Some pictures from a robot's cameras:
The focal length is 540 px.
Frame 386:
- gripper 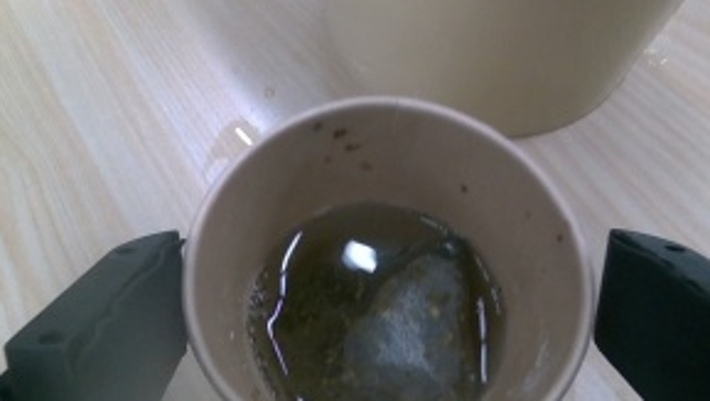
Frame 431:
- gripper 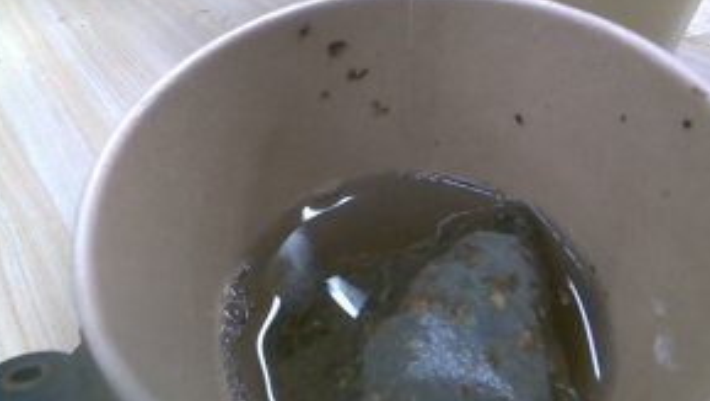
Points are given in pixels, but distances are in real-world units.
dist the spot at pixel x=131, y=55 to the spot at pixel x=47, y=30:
0.055 m
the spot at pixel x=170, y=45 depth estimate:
0.233 m
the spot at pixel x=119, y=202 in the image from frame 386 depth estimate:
0.193 m
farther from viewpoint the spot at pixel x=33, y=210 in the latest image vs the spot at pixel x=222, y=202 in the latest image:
the spot at pixel x=33, y=210 in the latest image
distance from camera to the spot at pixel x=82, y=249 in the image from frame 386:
0.184 m
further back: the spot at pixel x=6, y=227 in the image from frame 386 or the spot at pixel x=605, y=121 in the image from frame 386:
the spot at pixel x=605, y=121 in the image from frame 386
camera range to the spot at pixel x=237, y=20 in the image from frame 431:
0.241 m
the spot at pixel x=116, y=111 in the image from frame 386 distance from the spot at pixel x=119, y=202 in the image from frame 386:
0.042 m
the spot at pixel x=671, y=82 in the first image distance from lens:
0.229 m
